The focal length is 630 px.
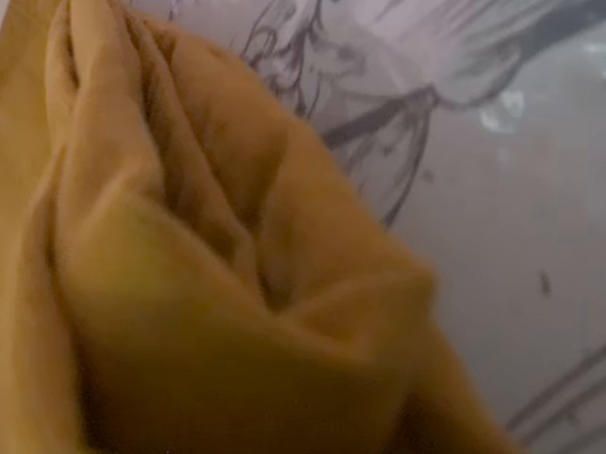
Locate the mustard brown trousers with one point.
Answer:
[192, 271]

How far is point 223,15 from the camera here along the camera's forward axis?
16.9 centimetres

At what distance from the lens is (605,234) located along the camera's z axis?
0.104 metres

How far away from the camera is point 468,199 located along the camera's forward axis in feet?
0.389

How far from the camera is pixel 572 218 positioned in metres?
0.107

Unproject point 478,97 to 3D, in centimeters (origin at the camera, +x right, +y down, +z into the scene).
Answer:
(2.8, -2.1, 11.8)

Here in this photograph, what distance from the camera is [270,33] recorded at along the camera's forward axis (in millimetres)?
155

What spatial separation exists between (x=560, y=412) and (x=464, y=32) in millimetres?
59

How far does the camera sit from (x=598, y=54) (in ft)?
0.346

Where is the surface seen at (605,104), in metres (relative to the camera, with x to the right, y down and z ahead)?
(0.042, -0.017, 0.105)

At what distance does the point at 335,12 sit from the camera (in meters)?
0.141

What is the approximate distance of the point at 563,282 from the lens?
0.108 m

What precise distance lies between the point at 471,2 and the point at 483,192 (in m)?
0.031
